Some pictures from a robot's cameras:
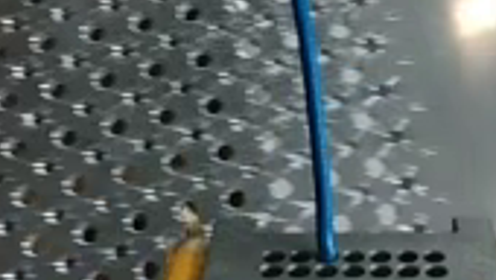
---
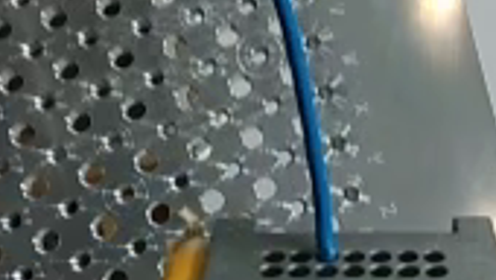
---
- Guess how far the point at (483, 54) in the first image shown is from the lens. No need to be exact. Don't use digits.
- Three hundred sixty-two millimetres
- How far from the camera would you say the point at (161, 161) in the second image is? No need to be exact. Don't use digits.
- Three hundred twenty-six millimetres
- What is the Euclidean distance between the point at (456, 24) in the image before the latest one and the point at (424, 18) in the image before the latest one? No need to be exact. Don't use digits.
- Fourteen millimetres
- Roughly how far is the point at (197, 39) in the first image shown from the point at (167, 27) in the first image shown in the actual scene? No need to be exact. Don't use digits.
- Thirteen millimetres
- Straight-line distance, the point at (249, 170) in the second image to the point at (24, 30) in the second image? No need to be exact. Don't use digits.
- Ninety-six millimetres
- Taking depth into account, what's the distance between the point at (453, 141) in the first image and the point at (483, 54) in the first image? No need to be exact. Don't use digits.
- Thirty-nine millimetres
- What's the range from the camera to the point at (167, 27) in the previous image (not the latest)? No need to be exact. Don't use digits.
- Three hundred sixty-seven millimetres
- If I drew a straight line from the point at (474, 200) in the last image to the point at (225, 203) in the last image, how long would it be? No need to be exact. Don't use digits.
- Ninety-three millimetres
